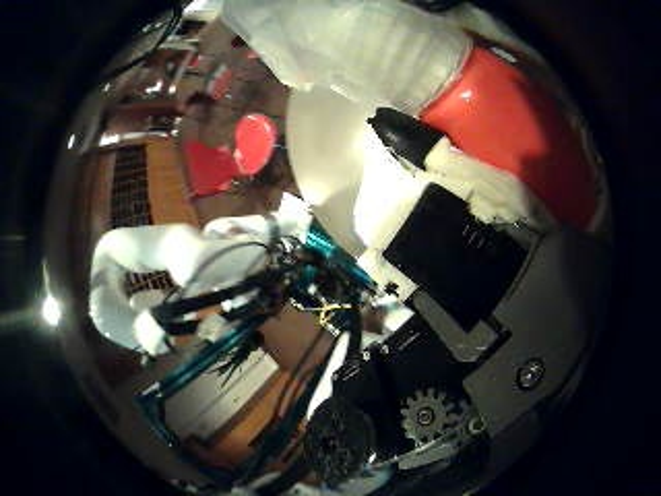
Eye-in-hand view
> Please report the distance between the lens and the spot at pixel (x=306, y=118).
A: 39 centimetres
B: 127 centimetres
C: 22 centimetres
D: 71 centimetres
A
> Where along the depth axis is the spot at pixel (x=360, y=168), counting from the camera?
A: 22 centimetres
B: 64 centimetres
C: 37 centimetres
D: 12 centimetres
C
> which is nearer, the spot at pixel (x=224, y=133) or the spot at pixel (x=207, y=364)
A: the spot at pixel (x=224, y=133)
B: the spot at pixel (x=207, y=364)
B
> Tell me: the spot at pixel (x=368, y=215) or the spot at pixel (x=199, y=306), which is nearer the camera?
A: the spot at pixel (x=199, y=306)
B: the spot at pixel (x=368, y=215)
A
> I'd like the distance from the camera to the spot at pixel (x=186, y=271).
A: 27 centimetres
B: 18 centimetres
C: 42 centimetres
B
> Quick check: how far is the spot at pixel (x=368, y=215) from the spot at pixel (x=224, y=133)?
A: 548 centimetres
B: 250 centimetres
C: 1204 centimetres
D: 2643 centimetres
B
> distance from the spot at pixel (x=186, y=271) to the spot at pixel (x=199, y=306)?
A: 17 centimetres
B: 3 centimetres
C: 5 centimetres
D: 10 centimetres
C
